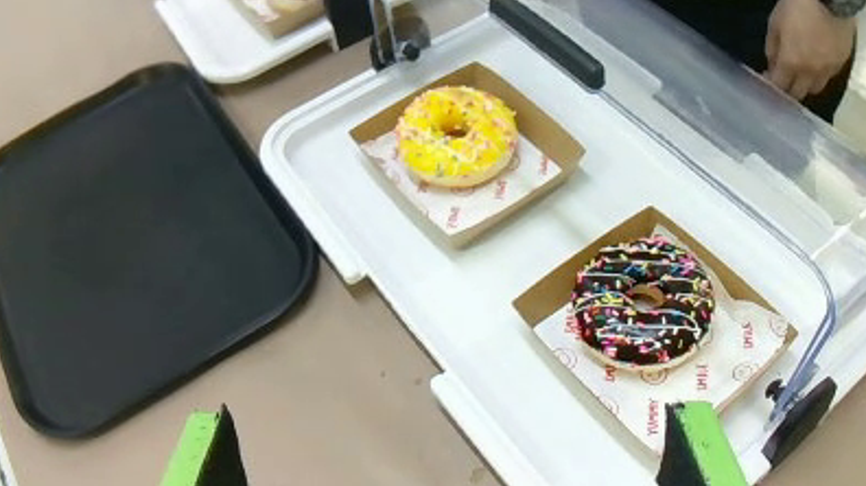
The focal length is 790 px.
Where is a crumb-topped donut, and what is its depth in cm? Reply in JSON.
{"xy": [644, 294], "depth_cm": 49.7}
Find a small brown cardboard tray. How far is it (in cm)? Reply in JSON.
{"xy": [460, 217], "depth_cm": 58.5}
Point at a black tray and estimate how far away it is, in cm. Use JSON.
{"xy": [138, 246], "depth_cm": 59.6}
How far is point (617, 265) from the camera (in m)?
0.510
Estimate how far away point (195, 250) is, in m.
0.590
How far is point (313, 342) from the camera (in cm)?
53.4
